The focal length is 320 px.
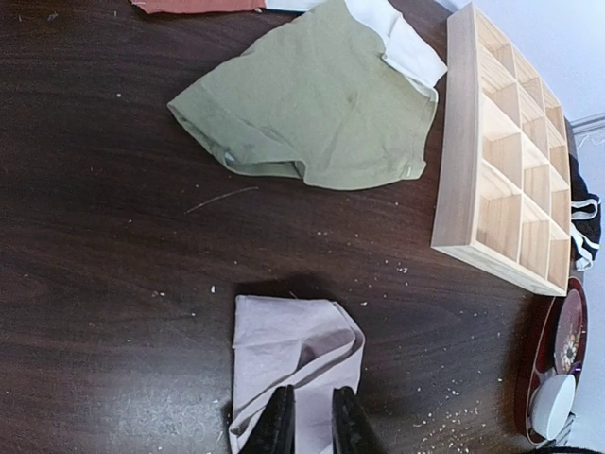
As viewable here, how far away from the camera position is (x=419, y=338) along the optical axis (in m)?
0.280

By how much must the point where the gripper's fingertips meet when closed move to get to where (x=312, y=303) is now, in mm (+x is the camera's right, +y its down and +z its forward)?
(0, -6, 122)

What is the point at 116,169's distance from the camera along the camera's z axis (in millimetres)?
180

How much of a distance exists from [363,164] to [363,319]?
0.129 meters

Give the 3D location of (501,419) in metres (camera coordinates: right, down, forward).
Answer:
(0.273, 0.263, 0.349)

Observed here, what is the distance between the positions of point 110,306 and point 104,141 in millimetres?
110

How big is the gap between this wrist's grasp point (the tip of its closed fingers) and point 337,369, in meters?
0.132

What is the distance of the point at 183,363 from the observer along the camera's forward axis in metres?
0.191

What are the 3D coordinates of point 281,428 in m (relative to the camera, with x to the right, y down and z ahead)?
(-0.007, 0.047, 0.068)

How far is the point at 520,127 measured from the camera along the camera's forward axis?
315 mm

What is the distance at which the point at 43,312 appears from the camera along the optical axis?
152 mm

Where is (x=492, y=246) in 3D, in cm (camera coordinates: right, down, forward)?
(20.4, 1.1, 31.8)

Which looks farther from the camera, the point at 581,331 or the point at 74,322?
the point at 581,331

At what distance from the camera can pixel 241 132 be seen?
19.6cm

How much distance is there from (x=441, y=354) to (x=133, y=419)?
285 millimetres

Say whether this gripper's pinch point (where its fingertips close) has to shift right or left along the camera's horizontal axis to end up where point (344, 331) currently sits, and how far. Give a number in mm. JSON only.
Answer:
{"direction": "right", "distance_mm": 23}

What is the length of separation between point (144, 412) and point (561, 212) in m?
0.569

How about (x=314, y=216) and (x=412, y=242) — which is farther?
(x=412, y=242)

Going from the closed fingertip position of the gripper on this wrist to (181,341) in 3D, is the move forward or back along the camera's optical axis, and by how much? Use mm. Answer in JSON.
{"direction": "forward", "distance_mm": 99}

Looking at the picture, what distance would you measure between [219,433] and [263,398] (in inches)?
1.78

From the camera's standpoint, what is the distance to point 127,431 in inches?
6.57

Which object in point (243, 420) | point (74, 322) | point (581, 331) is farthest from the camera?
point (581, 331)

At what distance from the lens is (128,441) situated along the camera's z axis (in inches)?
6.53

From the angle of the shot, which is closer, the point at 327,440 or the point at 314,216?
the point at 327,440

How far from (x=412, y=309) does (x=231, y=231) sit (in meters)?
0.177

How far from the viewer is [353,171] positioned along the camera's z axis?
0.253m

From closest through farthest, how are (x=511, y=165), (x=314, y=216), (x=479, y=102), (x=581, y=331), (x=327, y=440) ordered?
1. (x=327, y=440)
2. (x=314, y=216)
3. (x=479, y=102)
4. (x=511, y=165)
5. (x=581, y=331)
